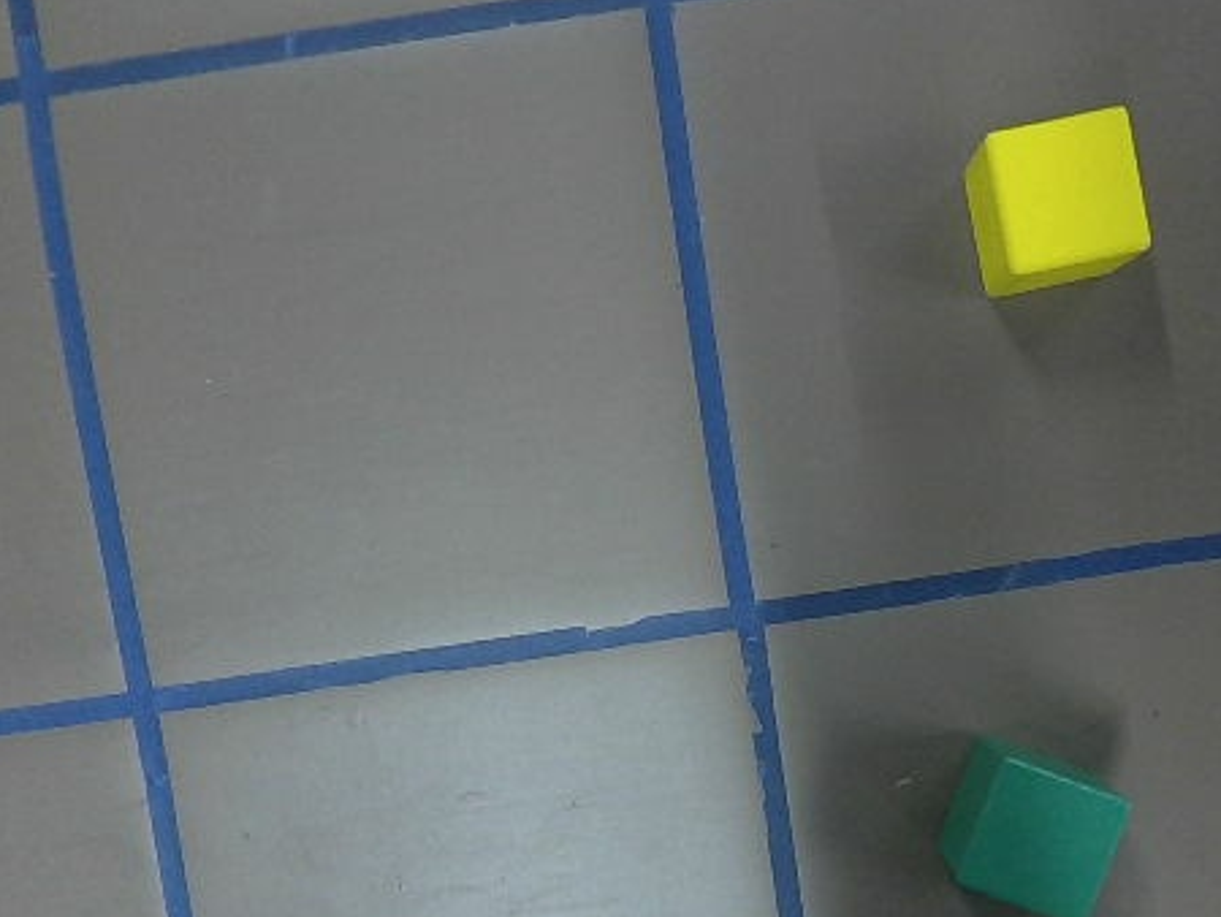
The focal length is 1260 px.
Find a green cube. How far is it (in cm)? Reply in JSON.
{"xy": [1032, 828], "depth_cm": 44.6}
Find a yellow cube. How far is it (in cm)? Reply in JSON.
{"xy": [1059, 202], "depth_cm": 43.2}
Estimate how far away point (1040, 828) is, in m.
0.446
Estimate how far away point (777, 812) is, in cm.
49.6
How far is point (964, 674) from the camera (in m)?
0.492
